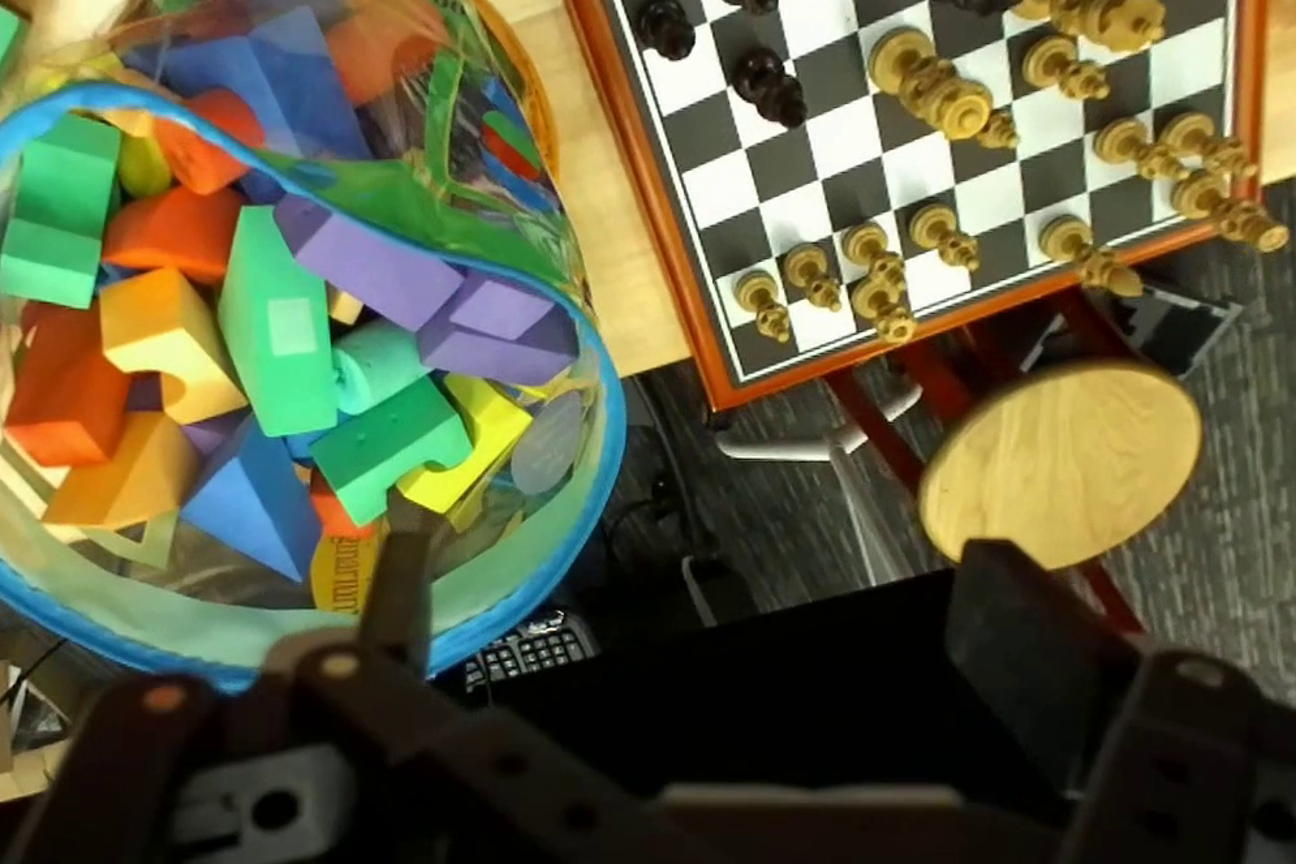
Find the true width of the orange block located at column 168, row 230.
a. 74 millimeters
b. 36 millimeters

b

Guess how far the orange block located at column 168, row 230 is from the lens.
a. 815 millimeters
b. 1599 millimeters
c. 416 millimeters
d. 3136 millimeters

c

